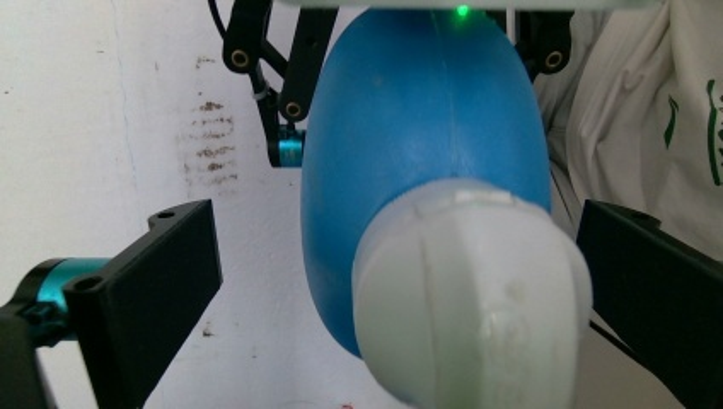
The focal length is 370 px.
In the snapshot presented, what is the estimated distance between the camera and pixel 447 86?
0.230ft

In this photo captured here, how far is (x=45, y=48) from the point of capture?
26.3cm

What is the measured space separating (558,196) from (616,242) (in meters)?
0.40

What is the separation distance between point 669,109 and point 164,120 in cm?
45.5

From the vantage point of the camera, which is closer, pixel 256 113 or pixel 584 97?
pixel 256 113

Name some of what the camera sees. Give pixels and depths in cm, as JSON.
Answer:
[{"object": "cap", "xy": [469, 288], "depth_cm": 5.2}]

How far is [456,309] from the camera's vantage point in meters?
0.05

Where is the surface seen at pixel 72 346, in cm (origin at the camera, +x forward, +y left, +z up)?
(28.8, 22.7, -11.2)

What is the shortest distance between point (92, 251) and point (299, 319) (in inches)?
6.58

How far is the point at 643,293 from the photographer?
3.00 inches

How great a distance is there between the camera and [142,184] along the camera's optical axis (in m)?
0.28

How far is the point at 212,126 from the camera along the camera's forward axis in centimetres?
28.0

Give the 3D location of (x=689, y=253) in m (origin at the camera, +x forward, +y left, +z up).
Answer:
(0.069, -0.061, -0.009)

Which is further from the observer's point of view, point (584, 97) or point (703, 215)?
point (584, 97)

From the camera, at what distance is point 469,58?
7.0 cm

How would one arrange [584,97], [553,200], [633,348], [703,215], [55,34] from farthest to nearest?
1. [553,200]
2. [584,97]
3. [703,215]
4. [55,34]
5. [633,348]

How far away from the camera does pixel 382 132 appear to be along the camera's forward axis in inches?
3.29

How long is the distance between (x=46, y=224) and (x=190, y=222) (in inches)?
10.75
